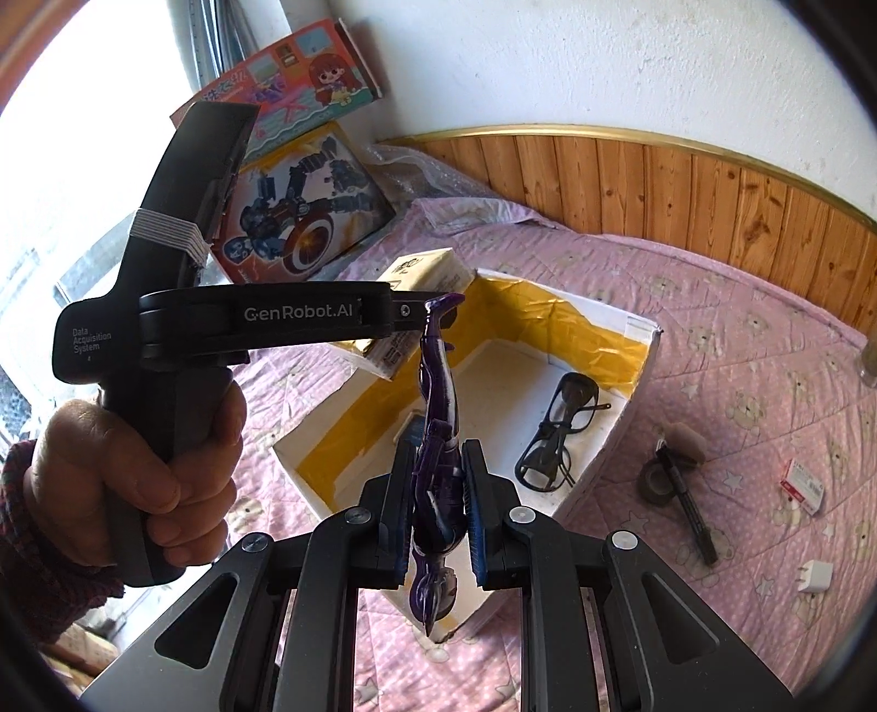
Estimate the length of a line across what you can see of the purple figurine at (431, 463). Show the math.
Physical span ≈ 1.4 cm
Endpoints: (415, 463), (460, 464)
Span in pixels = √((460 − 415)² + (464 − 463)²) = 45 px
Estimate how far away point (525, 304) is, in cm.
37.1
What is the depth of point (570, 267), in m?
0.55
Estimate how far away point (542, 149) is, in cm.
55.8
